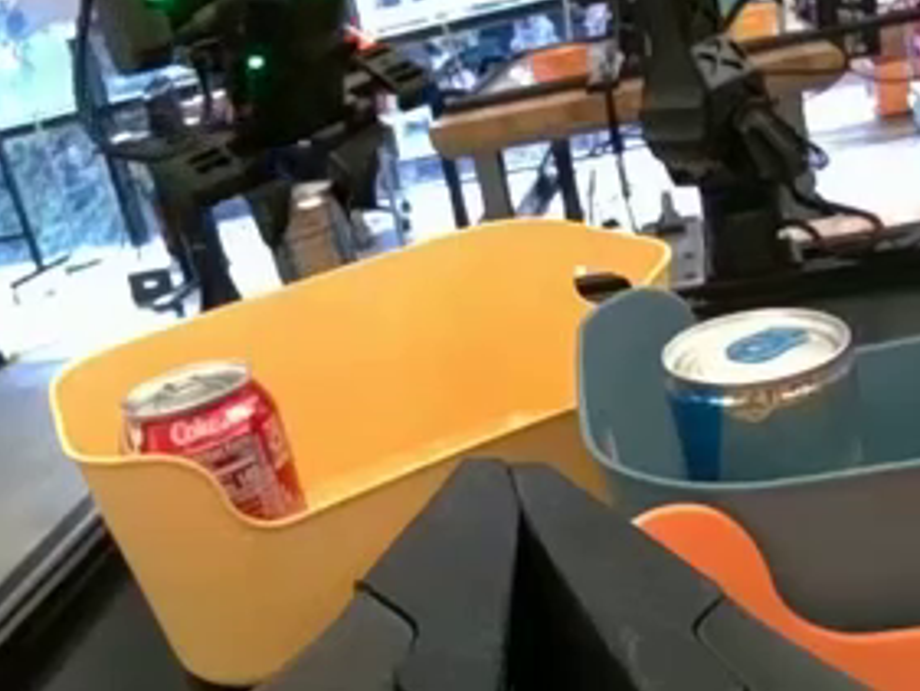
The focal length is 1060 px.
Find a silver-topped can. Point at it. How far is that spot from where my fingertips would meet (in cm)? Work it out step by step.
Where the fingertips would meet: pixel (511, 513), depth ≈ 11.0 cm
Silver-topped can: pixel (764, 384), depth ≈ 28.7 cm
Ahead = object depth - fingertip depth = 28.7 - 11.0 = 17.7 cm
Right of the fingertips ≈ 8.5 cm
Down from the fingertips ≈ -0.4 cm
Distance = √(ahead² + right² + down²) = √(17.7² + 8.5² + (-0.4)²) = 19.6 cm
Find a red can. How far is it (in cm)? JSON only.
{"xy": [201, 414], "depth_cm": 41.7}
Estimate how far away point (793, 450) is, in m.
0.289
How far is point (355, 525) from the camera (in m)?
0.418
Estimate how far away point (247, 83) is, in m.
0.587
